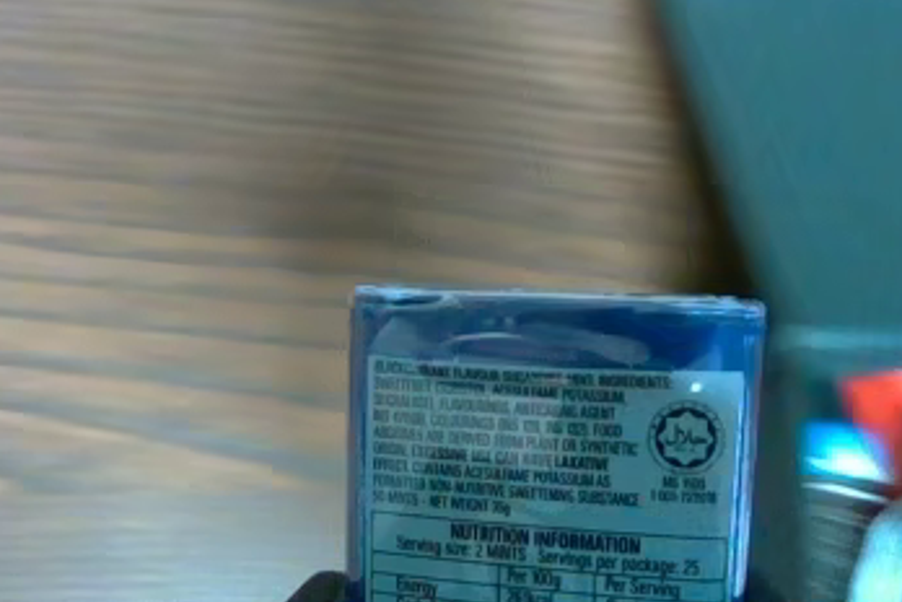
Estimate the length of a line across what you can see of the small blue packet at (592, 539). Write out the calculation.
Real span ≈ 3.6 cm
Endpoints: (348, 536), (745, 542)
Span in the image = √((745 − 348)² + (542 − 536)²) = 397 px
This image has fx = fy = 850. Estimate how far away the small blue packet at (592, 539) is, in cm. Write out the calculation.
Distance = focal length × real span ÷ span in the image = 850 × 3.6 ÷ 397 = 7.7 cm
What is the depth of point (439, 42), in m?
0.257
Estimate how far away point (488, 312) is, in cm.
7.5
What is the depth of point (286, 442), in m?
0.230
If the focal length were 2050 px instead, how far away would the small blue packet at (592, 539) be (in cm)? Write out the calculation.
Distance = focal length × real span ÷ span in the image = 2050 × 3.6 ÷ 397 = 18.6 cm
